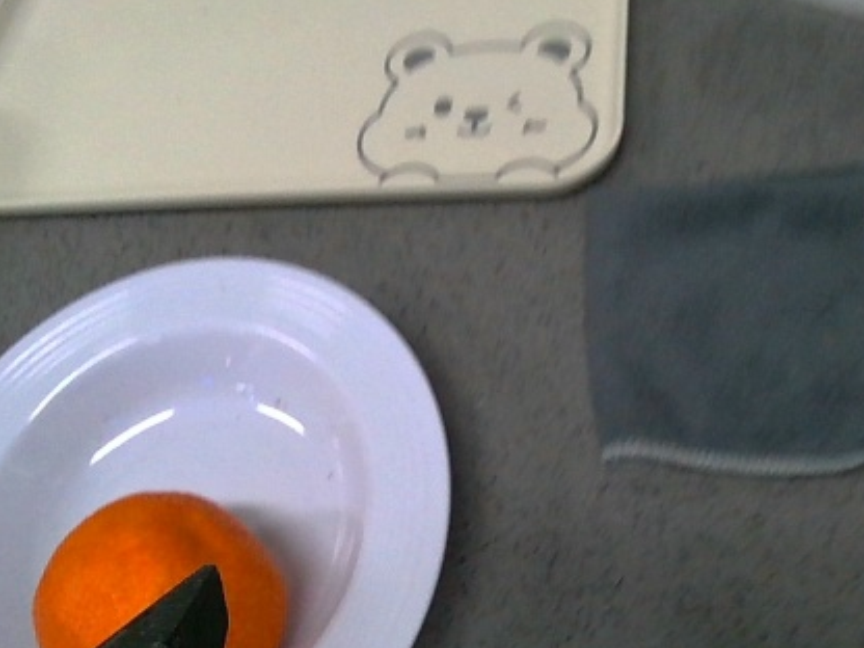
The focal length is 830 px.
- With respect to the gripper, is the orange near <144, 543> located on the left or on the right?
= left
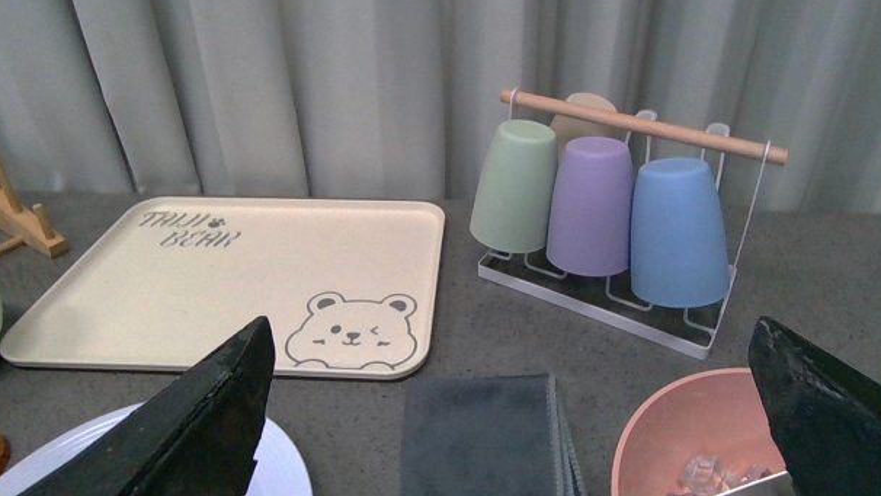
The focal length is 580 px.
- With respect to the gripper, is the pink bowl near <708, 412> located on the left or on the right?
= right
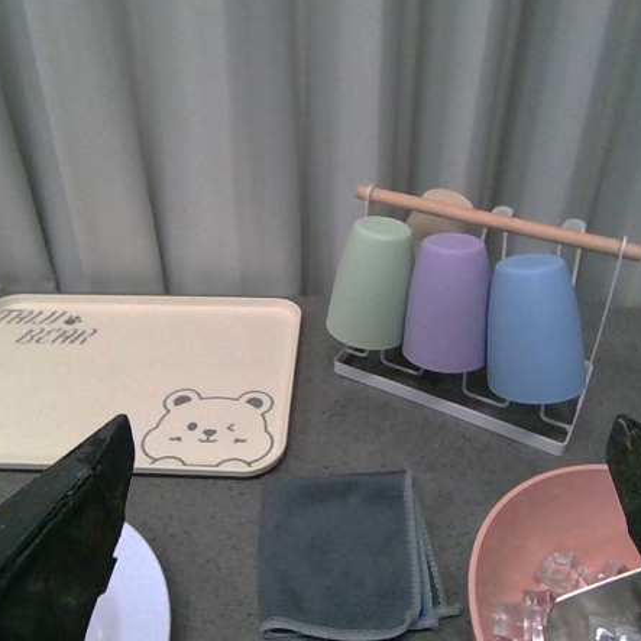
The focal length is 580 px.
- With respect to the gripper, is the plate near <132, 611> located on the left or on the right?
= left
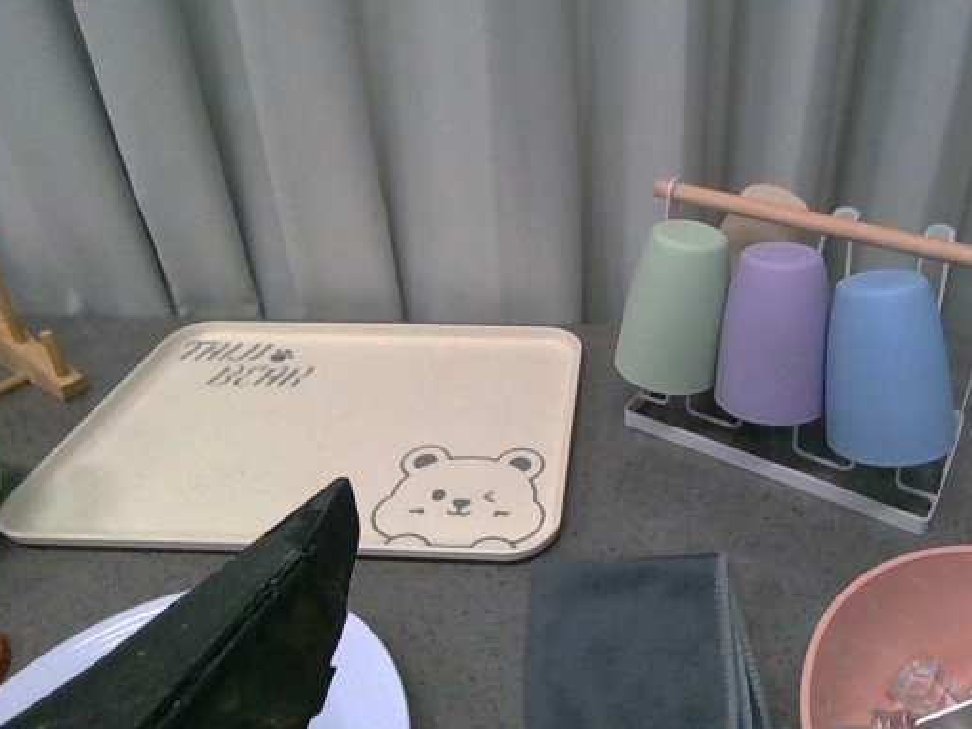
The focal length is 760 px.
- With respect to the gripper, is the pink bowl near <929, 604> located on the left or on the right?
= right
